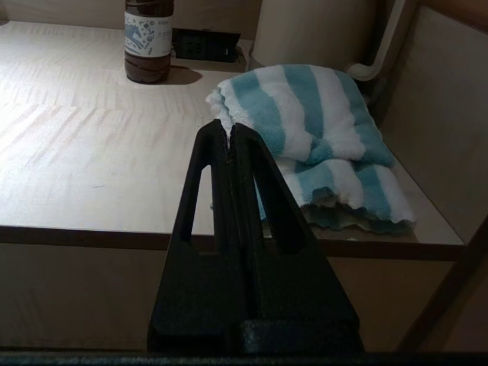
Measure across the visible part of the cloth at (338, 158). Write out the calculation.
Actual span ≈ 21.7 cm
Opposite edges: (256, 69), (405, 231)
Span in the image = √((405 − 256)² + (231 − 69)²) = 220 px
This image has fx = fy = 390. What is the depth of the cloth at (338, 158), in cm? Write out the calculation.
Distance from the camera = focal length × actual span / span in the image = 390 × 21.7 / 220 = 38.5 cm
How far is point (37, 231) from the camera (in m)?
0.297
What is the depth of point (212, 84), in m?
0.553
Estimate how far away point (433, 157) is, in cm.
37.1
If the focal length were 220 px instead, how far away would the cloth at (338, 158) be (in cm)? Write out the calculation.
Distance from the camera = focal length × actual span / span in the image = 220 × 21.7 / 220 = 21.7 cm
